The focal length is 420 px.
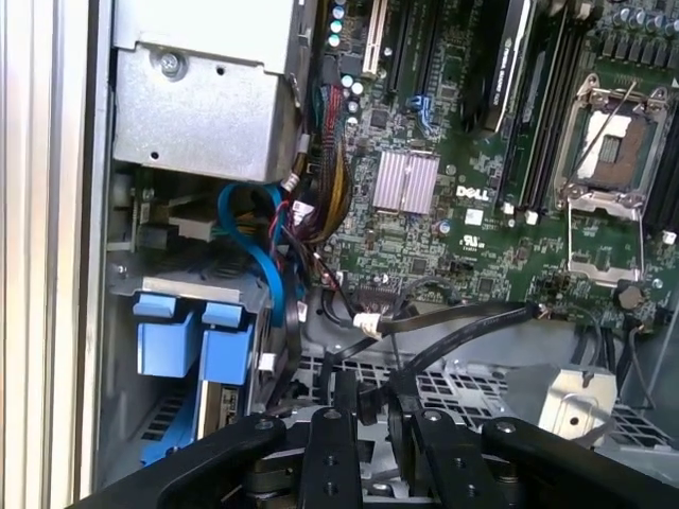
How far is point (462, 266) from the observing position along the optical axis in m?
0.332

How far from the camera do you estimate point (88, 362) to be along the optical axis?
0.598 feet

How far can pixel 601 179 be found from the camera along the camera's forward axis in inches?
12.71

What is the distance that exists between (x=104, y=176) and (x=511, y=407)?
0.303 m

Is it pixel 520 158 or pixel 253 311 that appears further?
pixel 520 158

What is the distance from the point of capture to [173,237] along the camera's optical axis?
0.210 m

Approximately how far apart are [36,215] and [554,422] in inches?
12.28

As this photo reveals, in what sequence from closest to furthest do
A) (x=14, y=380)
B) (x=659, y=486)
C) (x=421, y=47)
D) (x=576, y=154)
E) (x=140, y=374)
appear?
(x=659, y=486)
(x=14, y=380)
(x=140, y=374)
(x=421, y=47)
(x=576, y=154)

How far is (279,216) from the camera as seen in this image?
9.28 inches

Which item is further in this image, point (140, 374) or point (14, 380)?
point (140, 374)

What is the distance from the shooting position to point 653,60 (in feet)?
1.007

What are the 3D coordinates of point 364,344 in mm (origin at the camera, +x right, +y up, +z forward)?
(19, -68, 335)

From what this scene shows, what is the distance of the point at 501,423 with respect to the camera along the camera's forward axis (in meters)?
0.106

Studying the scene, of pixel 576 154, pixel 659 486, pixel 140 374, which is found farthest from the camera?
pixel 576 154

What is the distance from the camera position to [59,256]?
6.62 inches

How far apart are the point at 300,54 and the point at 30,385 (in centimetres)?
18.9

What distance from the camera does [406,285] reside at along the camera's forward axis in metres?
0.336

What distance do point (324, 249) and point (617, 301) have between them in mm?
248

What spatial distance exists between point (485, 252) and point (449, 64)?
145mm

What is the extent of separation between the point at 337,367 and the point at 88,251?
0.216 metres

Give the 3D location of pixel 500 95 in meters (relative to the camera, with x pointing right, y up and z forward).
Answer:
(0.092, 0.093, 0.238)

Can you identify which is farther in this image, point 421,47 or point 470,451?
point 421,47

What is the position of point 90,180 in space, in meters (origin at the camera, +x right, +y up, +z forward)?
(-0.100, 0.031, 0.166)
